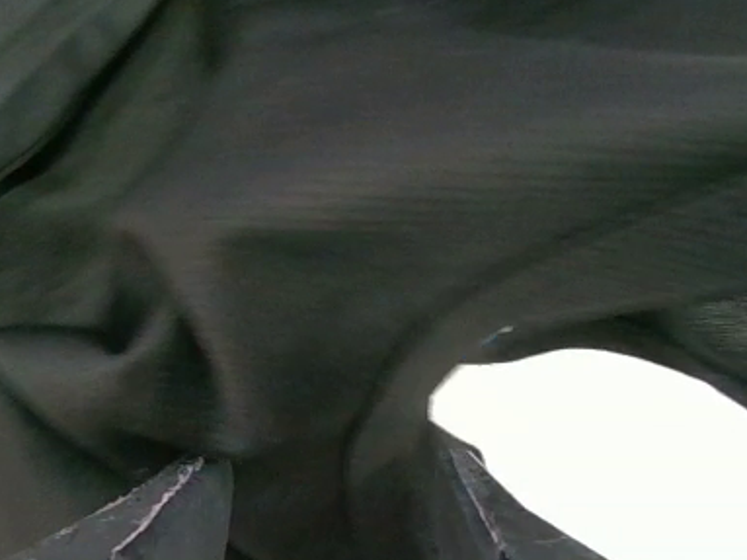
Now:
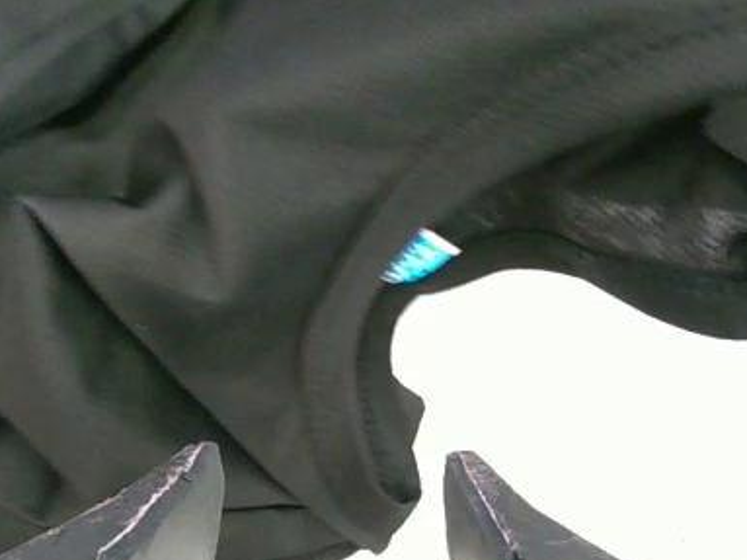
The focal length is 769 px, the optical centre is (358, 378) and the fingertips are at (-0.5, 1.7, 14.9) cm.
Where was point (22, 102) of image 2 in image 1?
out of view
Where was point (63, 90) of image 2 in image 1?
[14, 148]
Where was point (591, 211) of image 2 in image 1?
[737, 329]
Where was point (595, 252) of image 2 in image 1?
[743, 380]
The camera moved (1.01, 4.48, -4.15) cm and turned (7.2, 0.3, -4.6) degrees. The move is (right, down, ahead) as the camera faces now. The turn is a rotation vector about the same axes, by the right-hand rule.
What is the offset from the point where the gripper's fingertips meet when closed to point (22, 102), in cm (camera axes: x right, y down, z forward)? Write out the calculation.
In image 1: out of view, so can't triangulate
Depth ≈ 20.8 cm
Right of the camera = (x − centre x) × depth ÷ focal length = (22 − 358) × 20.8 ÷ 769 = -9.1 cm
Down from the camera = (y − centre y) × depth ÷ focal length = (102 − 378) × 20.8 ÷ 769 = -7.5 cm
From the fingertips = (right, down, depth) − fingertips = (-9.1, -7.5, 20.8) − (-0.5, 1.7, 14.9) = (-8.6, -9.2, 5.9) cm
Between the fingers? no
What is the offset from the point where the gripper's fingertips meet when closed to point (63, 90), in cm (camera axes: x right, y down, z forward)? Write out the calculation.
In image 1: (14, 148)
Lens distortion: small
With the camera's turn undone = (14, 148) rotated by (-7.2, -0.3, 4.6) degrees = (35, 224)
Parallax in y = 224 − 90 = 134 px
Pixels from centre = 224 − 378 = -154 px
Depth = (focal length × move down − pixels from centre × move ahead) ÷ parallax = (769 × 4.48 − (-154) × (-4.15)) ÷ 134 = (3445.12 − 639.1) ÷ 134 = 2806.02 ÷ 134 = 20.9 cm
Right of the camera = (x − centre x) × depth ÷ focal length = (63 − 358) × 20.9 ÷ 769 = -8.0 cm
Down from the camera = (y − centre y) × depth ÷ focal length = (90 − 378) × 20.9 ÷ 769 = -7.8 cm
From the fingertips = (right, down, depth) − fingertips = (-8.0, -7.8, 20.9) − (-0.5, 1.7, 14.9) = (-7.5, -9.5, 6.0) cm
Between the fingers? no
